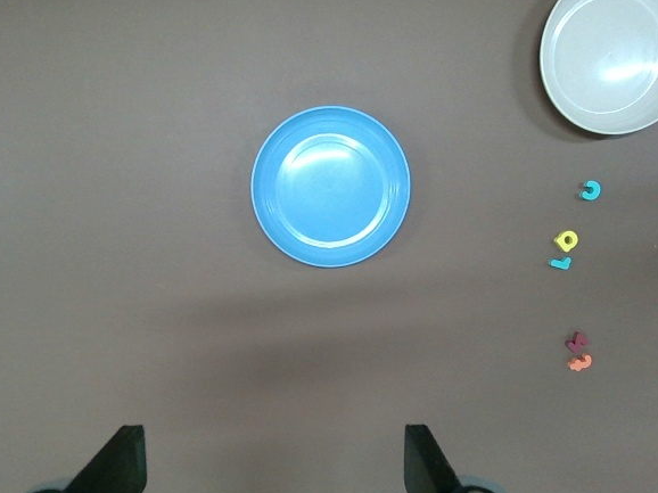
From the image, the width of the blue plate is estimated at 19.7 centimeters.
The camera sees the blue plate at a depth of 56.5 centimeters.
